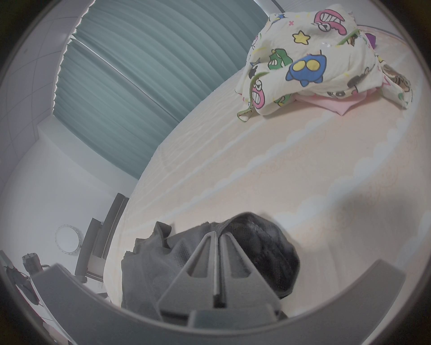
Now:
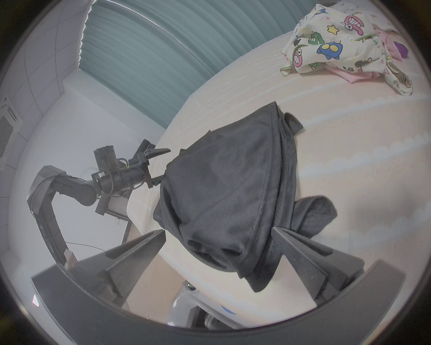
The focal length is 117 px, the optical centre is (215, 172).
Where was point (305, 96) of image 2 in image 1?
[279, 156]
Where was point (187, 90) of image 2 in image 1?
[156, 140]
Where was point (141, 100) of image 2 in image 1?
[112, 152]
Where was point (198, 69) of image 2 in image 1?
[164, 118]
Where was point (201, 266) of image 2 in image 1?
out of view
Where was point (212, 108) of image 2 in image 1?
[170, 171]
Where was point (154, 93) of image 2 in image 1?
[124, 145]
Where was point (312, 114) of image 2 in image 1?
[298, 198]
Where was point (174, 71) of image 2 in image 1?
[141, 122]
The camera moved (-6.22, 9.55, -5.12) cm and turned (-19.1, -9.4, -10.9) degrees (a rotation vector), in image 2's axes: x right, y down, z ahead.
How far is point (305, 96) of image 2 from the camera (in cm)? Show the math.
Match in image 1: (279, 156)
Lens distortion: too large to triangulate
Depth by eye ≈ 15.0 cm
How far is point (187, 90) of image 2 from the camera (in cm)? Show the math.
Match in image 1: (156, 140)
Lens distortion: too large to triangulate
Depth by eye ≈ 155.4 cm
